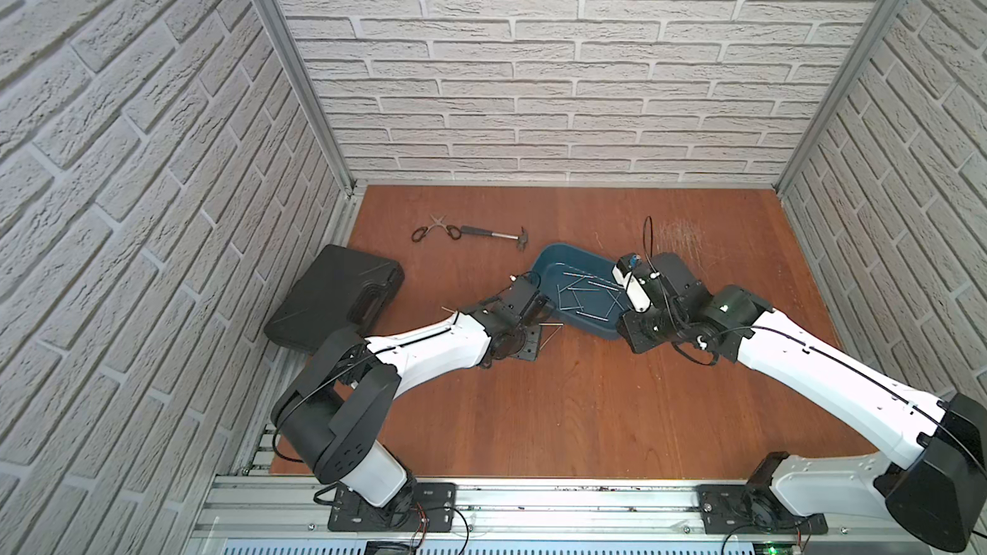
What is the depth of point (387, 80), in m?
1.034
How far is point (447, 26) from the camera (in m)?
0.934
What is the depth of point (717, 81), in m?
1.036
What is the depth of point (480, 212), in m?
1.176
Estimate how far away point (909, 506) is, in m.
0.437
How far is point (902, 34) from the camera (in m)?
0.867
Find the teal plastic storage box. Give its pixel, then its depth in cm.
(585, 290), 102.2 cm
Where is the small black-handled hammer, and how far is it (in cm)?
(522, 239), 110.3 cm
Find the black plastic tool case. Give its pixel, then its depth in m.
(340, 284), 0.965 m
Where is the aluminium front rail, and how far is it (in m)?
(496, 528), 0.748 m
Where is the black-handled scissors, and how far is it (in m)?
(419, 234), 1.120 m
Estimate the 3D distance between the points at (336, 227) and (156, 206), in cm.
54.3
